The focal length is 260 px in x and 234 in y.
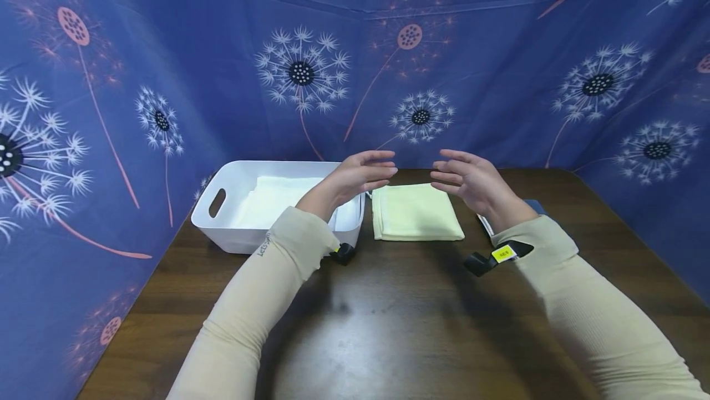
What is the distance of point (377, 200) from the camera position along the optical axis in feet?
2.030

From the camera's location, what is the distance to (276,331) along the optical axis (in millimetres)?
430

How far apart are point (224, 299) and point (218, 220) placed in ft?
0.943

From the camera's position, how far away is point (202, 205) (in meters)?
0.476

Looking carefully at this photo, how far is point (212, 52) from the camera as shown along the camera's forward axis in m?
0.485

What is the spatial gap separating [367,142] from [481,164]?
0.336m

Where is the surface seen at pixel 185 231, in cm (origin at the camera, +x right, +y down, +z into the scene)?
(-35.8, 7.6, 56.5)

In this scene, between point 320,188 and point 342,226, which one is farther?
point 342,226

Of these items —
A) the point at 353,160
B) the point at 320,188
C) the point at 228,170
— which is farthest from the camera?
the point at 228,170

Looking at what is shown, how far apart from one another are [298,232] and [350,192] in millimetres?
100

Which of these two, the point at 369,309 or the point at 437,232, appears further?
the point at 437,232

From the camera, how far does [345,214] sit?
23.67 inches

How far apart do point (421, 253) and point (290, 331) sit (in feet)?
0.966

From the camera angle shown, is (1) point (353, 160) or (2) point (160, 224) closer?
(1) point (353, 160)

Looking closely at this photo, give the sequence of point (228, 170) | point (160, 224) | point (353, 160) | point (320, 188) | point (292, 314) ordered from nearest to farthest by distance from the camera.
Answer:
point (320, 188) → point (353, 160) → point (292, 314) → point (160, 224) → point (228, 170)

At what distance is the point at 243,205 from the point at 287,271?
33.6 centimetres

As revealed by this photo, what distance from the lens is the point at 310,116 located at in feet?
1.938

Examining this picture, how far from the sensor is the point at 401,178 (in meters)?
0.697

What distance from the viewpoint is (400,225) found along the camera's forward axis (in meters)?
0.559

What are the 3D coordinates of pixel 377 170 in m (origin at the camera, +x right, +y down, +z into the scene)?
(0.041, -0.047, 0.366)

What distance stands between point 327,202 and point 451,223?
1.115 feet

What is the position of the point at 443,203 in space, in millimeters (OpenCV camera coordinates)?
(225, 8, 610)

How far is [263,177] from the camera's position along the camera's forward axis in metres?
0.593
